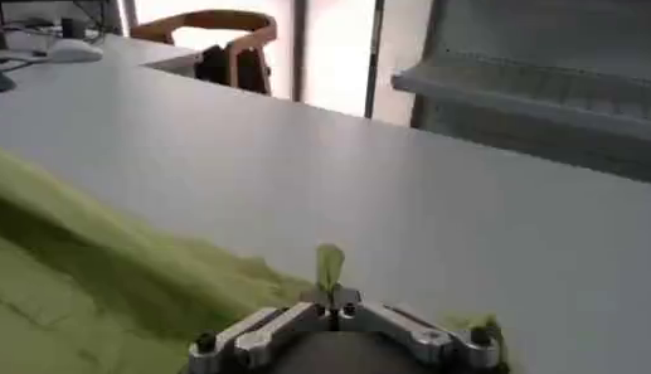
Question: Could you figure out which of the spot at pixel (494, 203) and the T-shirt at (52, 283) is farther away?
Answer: spot at pixel (494, 203)

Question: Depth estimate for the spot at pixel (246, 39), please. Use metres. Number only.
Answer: 1.642

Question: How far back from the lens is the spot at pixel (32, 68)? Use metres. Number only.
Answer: 0.833

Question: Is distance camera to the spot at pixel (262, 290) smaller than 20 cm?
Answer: No

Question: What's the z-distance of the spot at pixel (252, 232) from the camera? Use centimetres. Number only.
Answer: 36.9

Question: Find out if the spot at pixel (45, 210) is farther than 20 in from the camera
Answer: No

